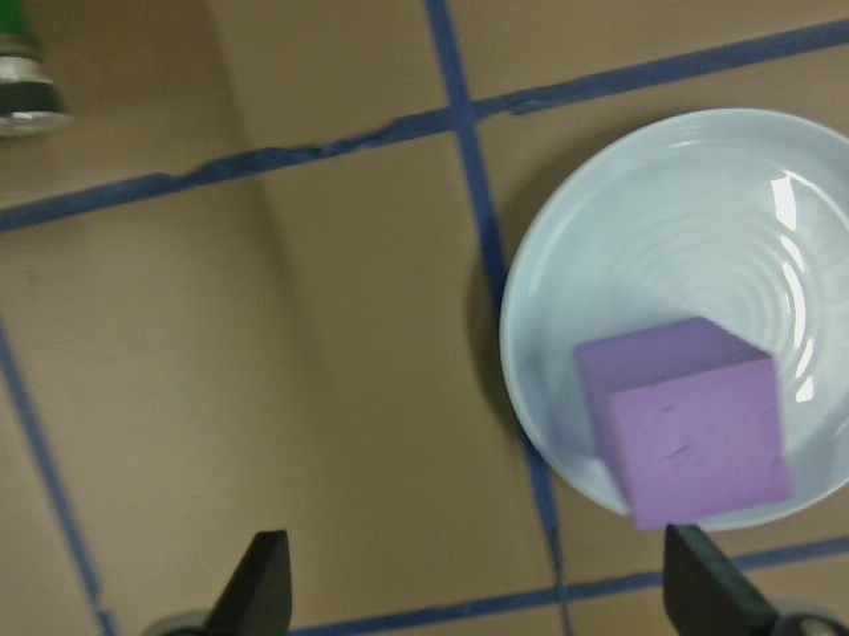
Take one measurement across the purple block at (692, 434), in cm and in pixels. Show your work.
True size ≈ 8.2 cm
Edges: (667, 327), (711, 515)
Apparent size = √((711 − 667)² + (515 − 327)²) = 193 px
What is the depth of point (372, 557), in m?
0.318
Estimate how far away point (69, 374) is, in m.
0.300
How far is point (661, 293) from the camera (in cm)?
28.4
